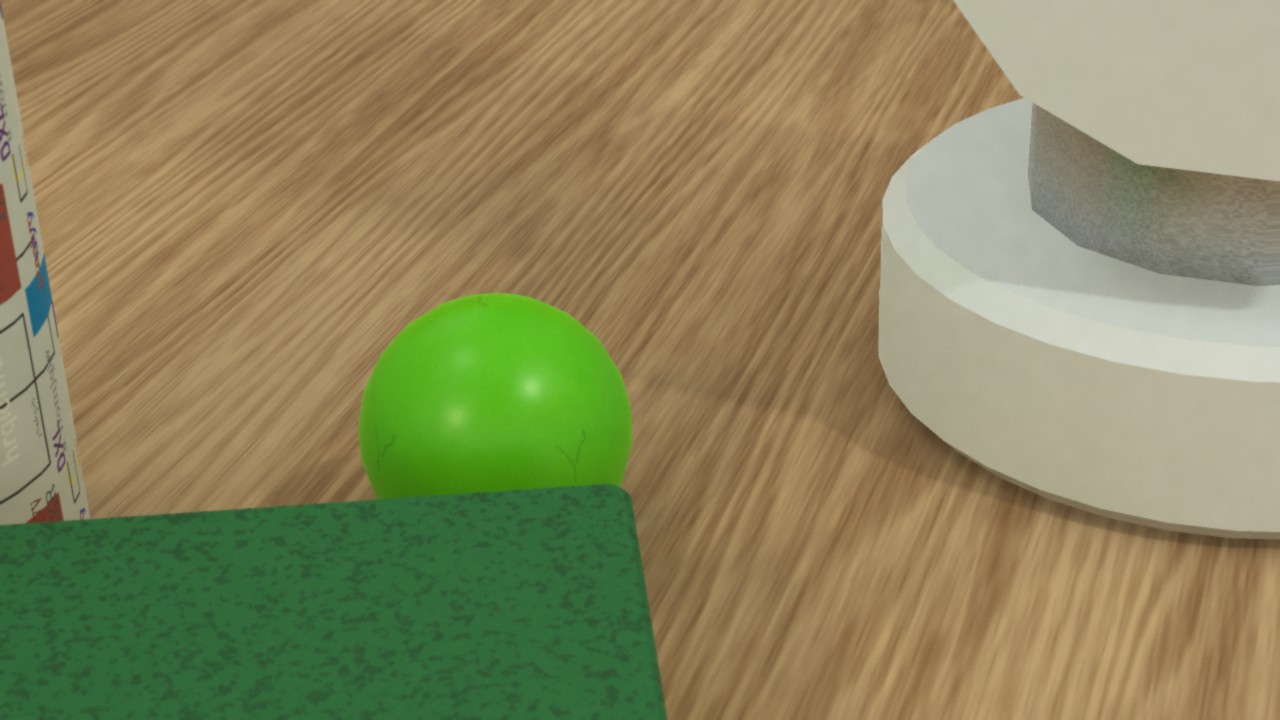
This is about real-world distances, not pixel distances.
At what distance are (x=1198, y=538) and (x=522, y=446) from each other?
0.112 m

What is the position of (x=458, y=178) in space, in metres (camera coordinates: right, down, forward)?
(-0.041, -0.041, 0.480)

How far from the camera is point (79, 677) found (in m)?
0.259

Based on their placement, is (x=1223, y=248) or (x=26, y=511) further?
(x=1223, y=248)

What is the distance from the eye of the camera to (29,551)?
11.19 inches

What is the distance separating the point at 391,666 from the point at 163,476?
121 millimetres

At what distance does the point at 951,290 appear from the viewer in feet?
1.154

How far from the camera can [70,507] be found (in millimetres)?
327

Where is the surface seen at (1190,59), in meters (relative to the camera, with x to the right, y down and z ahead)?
(0.082, -0.045, 0.315)

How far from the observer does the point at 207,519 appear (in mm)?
290

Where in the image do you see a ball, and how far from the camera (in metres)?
[493, 403], 0.314 metres

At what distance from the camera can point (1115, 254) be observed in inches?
13.92

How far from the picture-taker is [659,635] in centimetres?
32.2

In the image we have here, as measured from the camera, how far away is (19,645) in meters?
0.265

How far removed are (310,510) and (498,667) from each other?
4.6 centimetres

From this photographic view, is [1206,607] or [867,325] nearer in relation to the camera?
[1206,607]

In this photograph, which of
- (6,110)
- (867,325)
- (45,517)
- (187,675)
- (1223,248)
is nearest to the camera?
(187,675)
